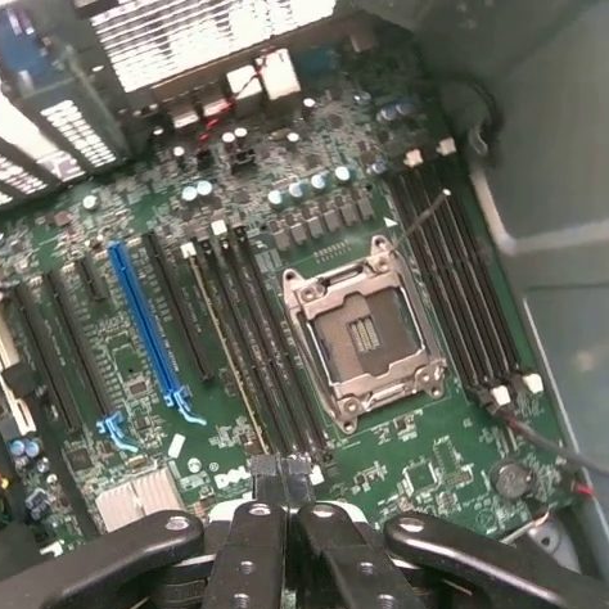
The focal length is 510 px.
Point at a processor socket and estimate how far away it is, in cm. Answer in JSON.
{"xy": [365, 334], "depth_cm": 29.7}
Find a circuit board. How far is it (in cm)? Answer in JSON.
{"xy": [307, 206], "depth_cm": 29.6}
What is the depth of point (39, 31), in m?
0.172
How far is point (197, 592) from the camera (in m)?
0.094
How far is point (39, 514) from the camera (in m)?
0.287
